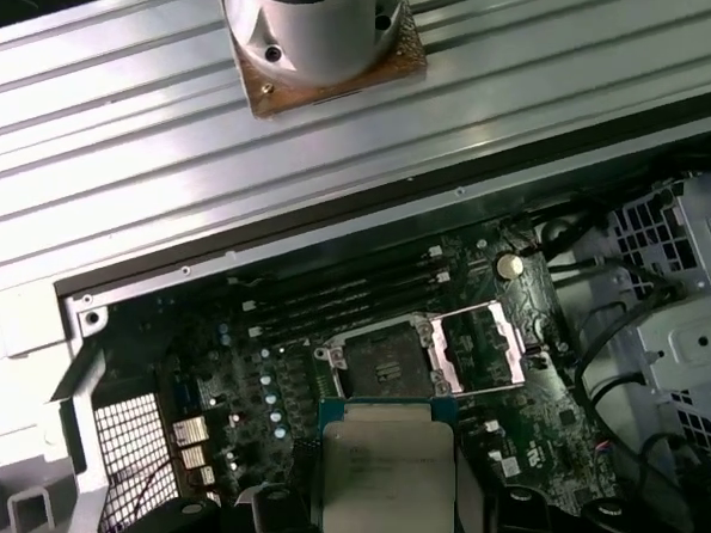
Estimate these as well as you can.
Input: What's the distance to the point at (x=604, y=361) from the camera position (cm)? Format: JSON
Output: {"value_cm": 37.4}
Input: What's the distance to the point at (x=197, y=337) from the camera position (cm)? Format: JSON
Output: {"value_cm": 37.4}
Input: What's the distance to the point at (x=363, y=436) from the camera position (cm)? Format: JSON
Output: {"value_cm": 15.2}
Input: What's the distance to the point at (x=135, y=514) from the camera position (cm)? Format: JSON
Output: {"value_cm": 25.8}
Input: What's the distance to the point at (x=246, y=339) from the camera position (cm)? Format: JSON
Output: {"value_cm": 37.1}
Input: What's the distance to the point at (x=68, y=417) from the camera position (cm)? Format: JSON
Output: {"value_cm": 23.8}
Input: please estimate depth for the point at (x=626, y=11)
Report lengths in cm. Format: JSON
Output: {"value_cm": 42.0}
Input: Estimate, in the real 3D scene, the distance from the point at (x=246, y=339) to the point at (x=197, y=337). Report lengths in cm. Format: JSON
Output: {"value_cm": 4.0}
